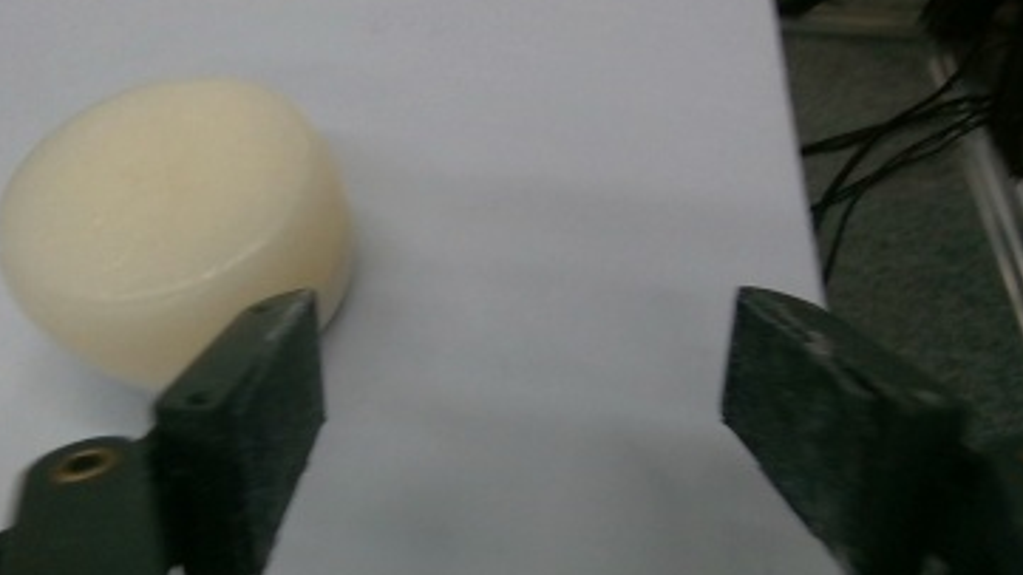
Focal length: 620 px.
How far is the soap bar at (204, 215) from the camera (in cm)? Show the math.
True size ≈ 6.1 cm
Edges: (12, 289), (333, 167)
Apparent size = √((333 - 12)² + (289 - 167)²) = 343 px
Distance from the camera = focal length × true size / apparent size = 620 × 6.1 / 343 = 11.0 cm
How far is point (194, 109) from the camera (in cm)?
12.5
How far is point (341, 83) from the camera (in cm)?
17.7
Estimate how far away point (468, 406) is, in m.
0.125
